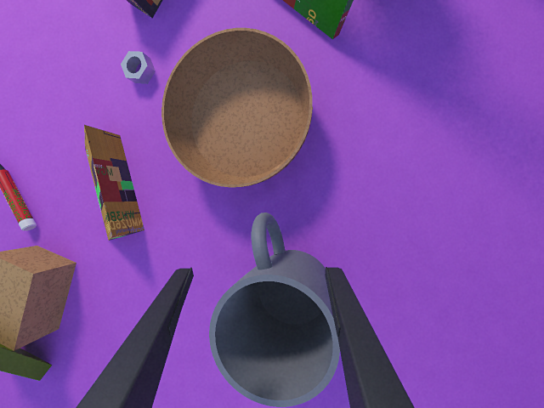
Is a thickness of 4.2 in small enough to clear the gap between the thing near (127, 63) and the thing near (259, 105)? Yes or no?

No.

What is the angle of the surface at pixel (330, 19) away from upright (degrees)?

31°.

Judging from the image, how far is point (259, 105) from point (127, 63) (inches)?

5.5 in.

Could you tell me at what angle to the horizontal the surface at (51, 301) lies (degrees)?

90°.

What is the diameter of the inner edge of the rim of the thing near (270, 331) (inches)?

2.8 in.

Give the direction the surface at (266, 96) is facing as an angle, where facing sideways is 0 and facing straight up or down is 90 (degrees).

90°.

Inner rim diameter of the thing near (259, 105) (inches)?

4.9 in.

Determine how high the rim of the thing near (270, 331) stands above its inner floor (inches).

3.8 in.

